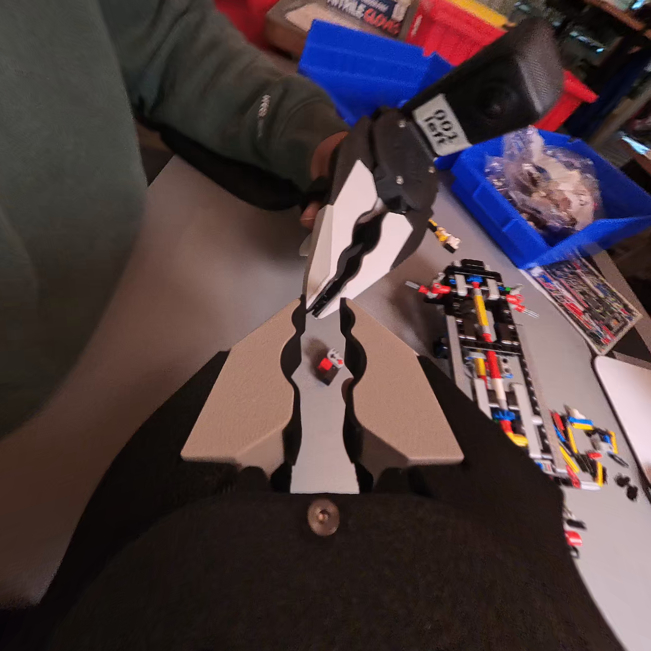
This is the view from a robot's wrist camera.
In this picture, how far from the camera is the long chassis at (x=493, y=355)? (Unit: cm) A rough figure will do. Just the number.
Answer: 23
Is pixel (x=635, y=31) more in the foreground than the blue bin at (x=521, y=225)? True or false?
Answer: false
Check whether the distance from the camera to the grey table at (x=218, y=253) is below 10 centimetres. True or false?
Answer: false
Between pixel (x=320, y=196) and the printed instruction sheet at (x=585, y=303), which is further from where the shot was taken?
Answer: printed instruction sheet at (x=585, y=303)
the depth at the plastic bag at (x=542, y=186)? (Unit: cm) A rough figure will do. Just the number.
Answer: 42
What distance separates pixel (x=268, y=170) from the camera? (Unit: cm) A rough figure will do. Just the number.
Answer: 28
